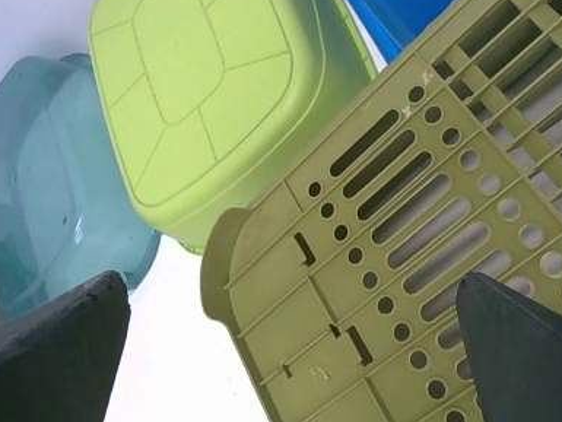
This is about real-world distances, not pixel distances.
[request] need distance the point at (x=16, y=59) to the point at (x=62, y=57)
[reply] Roughly 8.3 centimetres.
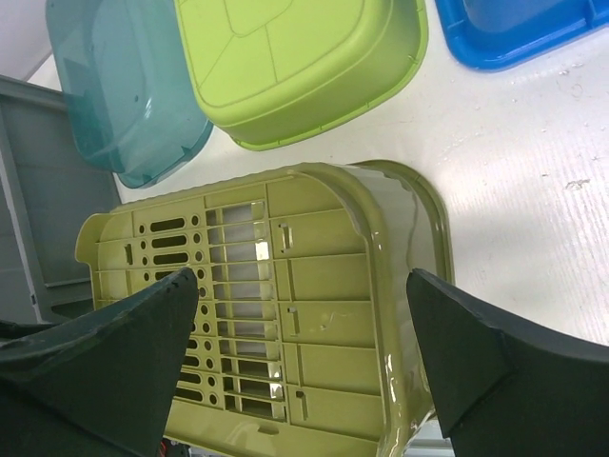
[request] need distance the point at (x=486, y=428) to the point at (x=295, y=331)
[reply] Roughly 19.5 centimetres.
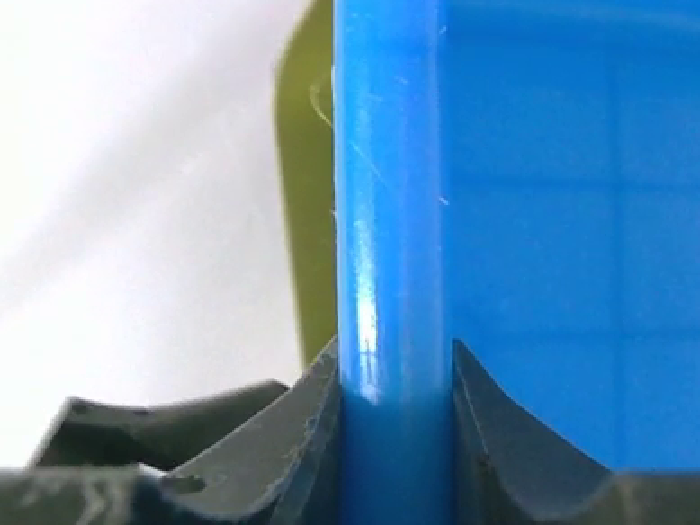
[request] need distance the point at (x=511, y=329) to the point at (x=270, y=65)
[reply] Roughly 73.5 centimetres.
